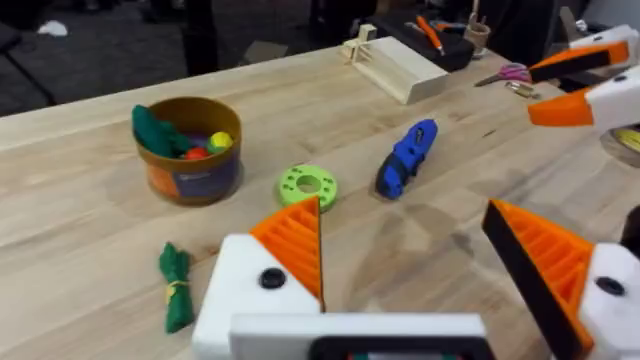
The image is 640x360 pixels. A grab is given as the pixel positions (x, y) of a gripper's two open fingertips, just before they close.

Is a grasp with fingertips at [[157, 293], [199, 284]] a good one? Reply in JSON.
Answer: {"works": true}

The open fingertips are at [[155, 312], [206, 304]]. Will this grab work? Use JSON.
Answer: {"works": true}

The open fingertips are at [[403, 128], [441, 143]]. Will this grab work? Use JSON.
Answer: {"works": false, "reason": "off_balance"}

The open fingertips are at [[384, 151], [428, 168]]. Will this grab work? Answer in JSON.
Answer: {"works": true}

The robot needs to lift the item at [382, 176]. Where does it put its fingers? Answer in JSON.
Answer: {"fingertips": [[386, 151], [425, 169]]}

